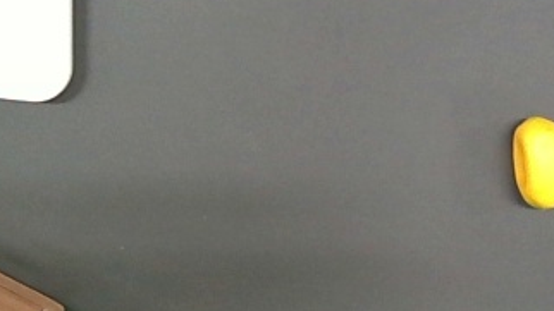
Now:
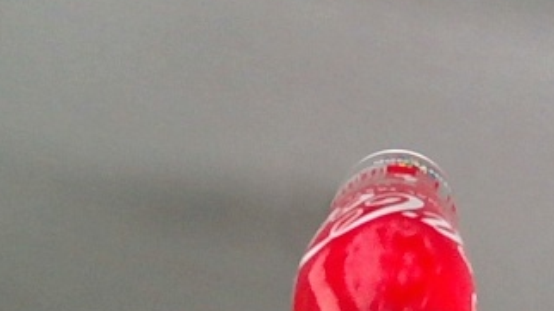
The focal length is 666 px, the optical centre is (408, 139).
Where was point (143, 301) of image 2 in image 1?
[315, 275]
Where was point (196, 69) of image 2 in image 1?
[333, 17]
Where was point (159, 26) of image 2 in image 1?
out of view
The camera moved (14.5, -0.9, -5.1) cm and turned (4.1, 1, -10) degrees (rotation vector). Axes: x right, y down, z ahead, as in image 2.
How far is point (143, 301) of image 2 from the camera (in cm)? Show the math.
Match in image 1: (315, 275)
Lens distortion: small
Without the rotation = (315, 275) rotated by (-4.1, -1, 10) degrees = (275, 306)
Shift in x = 275 − 143 = 132 px
Pixels from centre = 275 − 408 = -133 px
Depth = (focal length × move right − pixels from centre × move ahead) ÷ shift = (666 × 14.5 − (-133) × (-5.1)) ÷ 132 = (9657 − 678.3) ÷ 132 = 8978.7 ÷ 132 = 68.0 cm
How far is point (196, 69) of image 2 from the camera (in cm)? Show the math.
Match in image 1: (333, 17)
Lens distortion: small
Without the rotation = (333, 17) rotated by (-4.1, -1, 10) degrees = (340, 53)
Shift in x = 340 − 196 = 144 px
Pixels from centre = 340 − 408 = -68 px
Depth = (focal length × move right − pixels from centre × move ahead) ÷ shift = (666 × 14.5 − (-68) × (-5.1)) ÷ 144 = (9657 − 346.8) ÷ 144 = 9310.2 ÷ 144 = 64.7 cm
